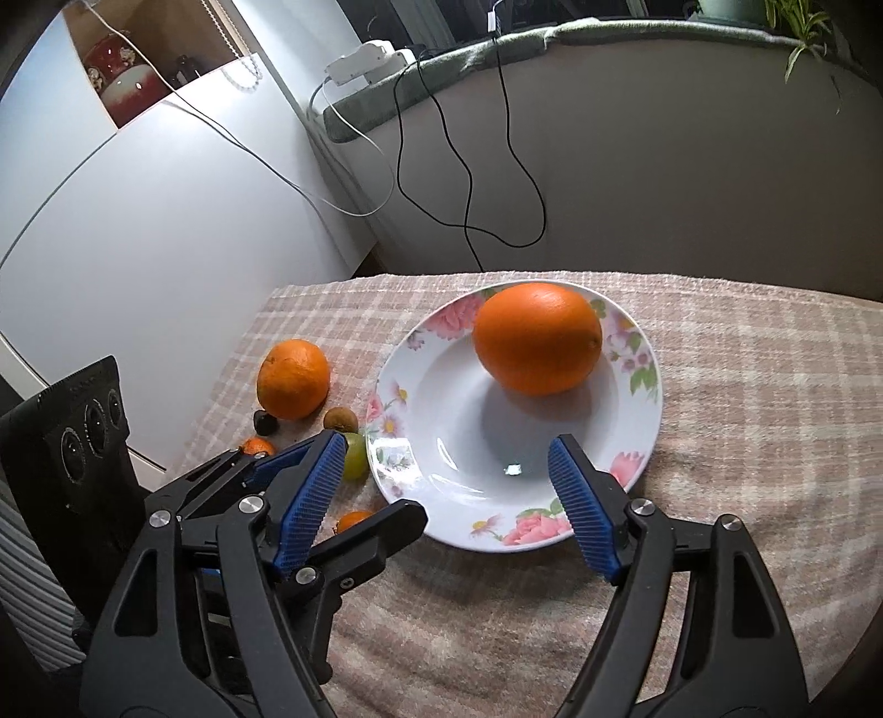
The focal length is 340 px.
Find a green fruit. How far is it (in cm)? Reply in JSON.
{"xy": [357, 452], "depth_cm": 22.1}
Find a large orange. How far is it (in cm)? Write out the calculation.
Pixel: (538, 337)
Edge pixels: (525, 283), (550, 393)
Size in pixels = √((550 − 525)² + (393 − 283)²) = 113 px
True size ≈ 6.0 cm
Depth = focal length × true size ÷ size in pixels = 340 × 6.0 ÷ 113 = 18.1 cm
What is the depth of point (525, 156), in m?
0.446
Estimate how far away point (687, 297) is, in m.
0.206
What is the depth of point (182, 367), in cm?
39.3
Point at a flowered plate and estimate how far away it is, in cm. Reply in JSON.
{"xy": [458, 444], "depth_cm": 21.0}
